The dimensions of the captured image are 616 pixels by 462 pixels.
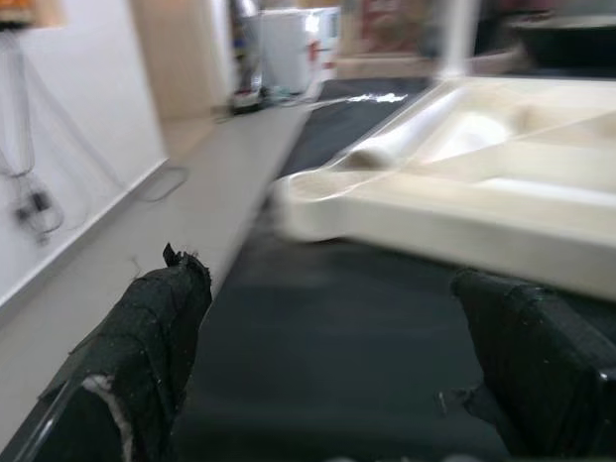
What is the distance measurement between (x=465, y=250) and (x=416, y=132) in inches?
6.20

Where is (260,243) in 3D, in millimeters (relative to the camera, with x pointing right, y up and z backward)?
(-31, -8, -263)

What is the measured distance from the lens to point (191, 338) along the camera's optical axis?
0.089 metres

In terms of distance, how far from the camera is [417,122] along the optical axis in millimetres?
385

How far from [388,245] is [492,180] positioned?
0.475ft

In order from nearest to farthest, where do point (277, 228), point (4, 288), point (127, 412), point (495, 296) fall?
1. point (127, 412)
2. point (495, 296)
3. point (277, 228)
4. point (4, 288)

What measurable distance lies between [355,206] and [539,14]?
95.7cm

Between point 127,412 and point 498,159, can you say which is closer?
point 127,412

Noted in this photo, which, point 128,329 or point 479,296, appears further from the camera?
point 479,296

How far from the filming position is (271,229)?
0.910 feet

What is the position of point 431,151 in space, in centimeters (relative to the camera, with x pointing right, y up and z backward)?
(10.7, 6.9, -34.8)

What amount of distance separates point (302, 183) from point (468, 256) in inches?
4.60

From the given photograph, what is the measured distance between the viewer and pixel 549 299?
7.4 centimetres

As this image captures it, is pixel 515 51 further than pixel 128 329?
Yes

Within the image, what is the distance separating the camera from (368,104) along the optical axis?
0.593m

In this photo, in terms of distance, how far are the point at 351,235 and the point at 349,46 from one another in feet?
3.091

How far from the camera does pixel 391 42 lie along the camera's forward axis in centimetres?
104.0

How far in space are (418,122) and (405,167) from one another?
0.105 meters

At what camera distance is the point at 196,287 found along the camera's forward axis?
9.5 centimetres

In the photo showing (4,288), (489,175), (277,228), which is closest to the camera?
(277,228)

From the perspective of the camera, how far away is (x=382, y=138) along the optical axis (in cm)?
32.7

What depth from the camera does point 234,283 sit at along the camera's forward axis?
231 mm

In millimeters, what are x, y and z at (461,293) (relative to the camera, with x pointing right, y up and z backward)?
(38, -16, -100)
